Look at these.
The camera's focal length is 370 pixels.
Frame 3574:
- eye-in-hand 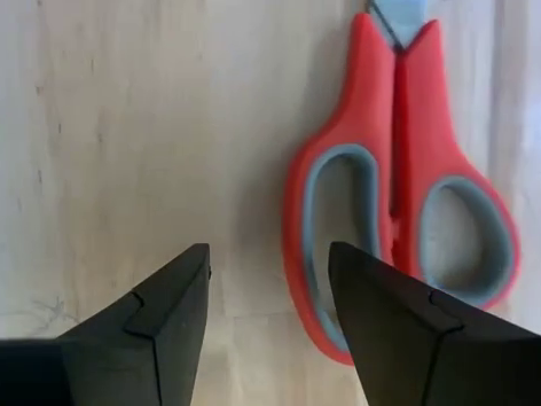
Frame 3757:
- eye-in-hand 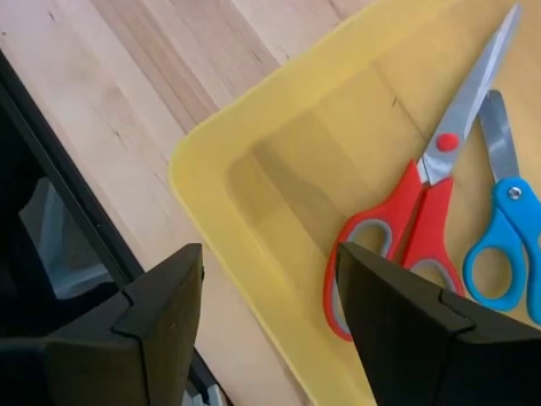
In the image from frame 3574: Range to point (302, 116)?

Approx. 113 mm

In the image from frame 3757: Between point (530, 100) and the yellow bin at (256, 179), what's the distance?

Approx. 151 mm

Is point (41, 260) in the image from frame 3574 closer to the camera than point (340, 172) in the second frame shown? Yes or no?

Yes

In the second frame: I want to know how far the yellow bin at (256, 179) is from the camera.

Approx. 219 mm

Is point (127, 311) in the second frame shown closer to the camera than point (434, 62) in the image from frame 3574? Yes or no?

Yes

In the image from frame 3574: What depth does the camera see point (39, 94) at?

Approx. 100 mm

